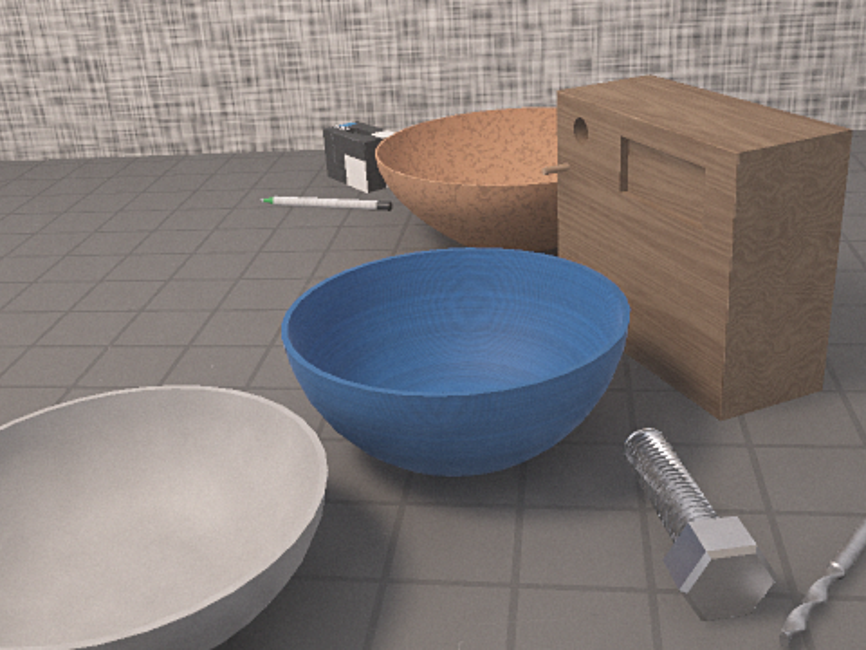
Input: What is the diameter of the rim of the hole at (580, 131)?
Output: Around 0.015 m
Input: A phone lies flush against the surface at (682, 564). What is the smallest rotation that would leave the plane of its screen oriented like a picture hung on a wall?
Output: Around 30°
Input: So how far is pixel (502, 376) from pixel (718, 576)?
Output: Around 0.188 m
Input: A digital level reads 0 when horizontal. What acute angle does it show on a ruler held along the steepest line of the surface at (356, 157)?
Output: Around 90°
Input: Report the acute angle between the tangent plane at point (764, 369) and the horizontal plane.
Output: Around 90°
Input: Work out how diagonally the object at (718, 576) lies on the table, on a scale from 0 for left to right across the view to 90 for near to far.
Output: Around 82°
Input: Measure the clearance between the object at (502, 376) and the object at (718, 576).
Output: Around 0.020 m
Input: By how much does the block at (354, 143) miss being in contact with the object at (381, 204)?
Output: Around 0.036 m
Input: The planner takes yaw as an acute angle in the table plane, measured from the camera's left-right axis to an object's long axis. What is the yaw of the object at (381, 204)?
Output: Around 19°
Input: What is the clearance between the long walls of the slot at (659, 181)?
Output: Around 0.030 m
